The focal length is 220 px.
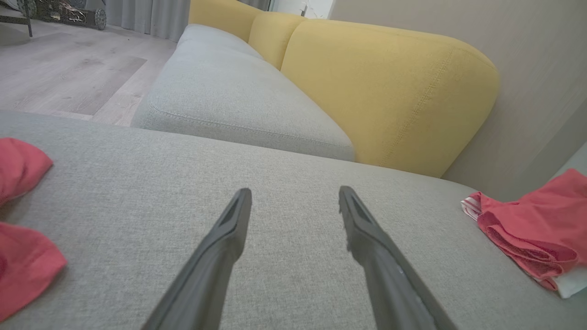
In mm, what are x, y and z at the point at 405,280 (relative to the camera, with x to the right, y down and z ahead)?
(30, 28, 59)

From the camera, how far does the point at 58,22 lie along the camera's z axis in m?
1.93

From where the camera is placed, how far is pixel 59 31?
1.71 metres

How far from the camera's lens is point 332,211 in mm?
254

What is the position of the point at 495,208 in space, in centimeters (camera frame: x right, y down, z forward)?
(30.9, 5.2, 33.4)

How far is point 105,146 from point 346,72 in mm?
775

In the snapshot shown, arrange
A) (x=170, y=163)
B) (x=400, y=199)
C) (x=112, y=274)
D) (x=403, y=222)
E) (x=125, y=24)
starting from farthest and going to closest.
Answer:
(x=125, y=24) > (x=400, y=199) > (x=403, y=222) > (x=170, y=163) > (x=112, y=274)

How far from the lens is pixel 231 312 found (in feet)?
0.44

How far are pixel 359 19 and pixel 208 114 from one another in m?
1.26

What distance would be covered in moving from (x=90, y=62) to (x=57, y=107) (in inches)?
29.97

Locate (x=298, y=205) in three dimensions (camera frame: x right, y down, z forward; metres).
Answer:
(0.005, 0.033, 0.243)

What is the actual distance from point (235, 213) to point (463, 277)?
0.27 metres

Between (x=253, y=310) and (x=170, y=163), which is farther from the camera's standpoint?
(x=170, y=163)

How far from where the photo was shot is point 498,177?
2.079 ft

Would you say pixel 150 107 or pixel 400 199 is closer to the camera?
pixel 400 199

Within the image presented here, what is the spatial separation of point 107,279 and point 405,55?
28.85 inches

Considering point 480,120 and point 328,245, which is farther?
point 480,120

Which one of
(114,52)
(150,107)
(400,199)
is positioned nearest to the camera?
(400,199)

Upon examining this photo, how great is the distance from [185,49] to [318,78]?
0.57m

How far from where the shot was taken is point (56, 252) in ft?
0.38

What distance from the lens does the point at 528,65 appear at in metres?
0.58

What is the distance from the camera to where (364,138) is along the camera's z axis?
0.69 meters

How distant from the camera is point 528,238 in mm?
294
